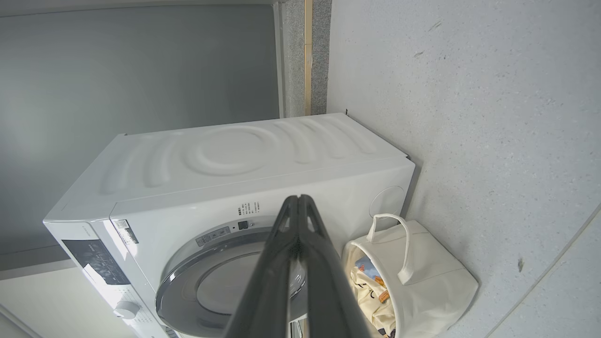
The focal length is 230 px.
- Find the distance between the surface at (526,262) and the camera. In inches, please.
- 15.3 in
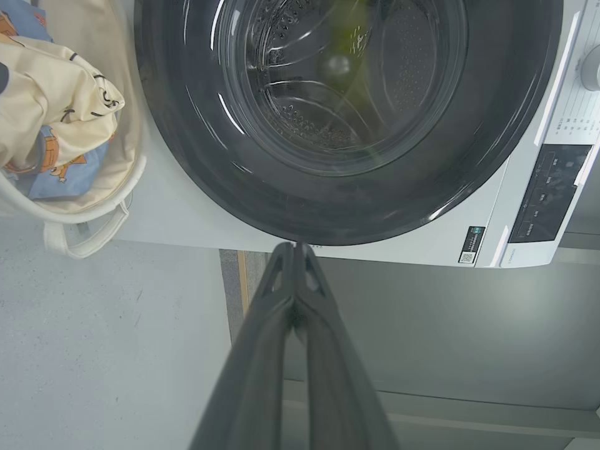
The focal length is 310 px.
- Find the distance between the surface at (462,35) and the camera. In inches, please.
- 13.6 in
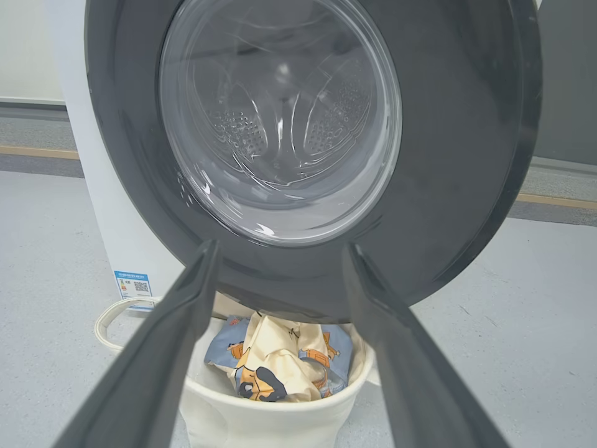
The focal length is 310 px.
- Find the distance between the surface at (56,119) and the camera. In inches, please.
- 47.0 in
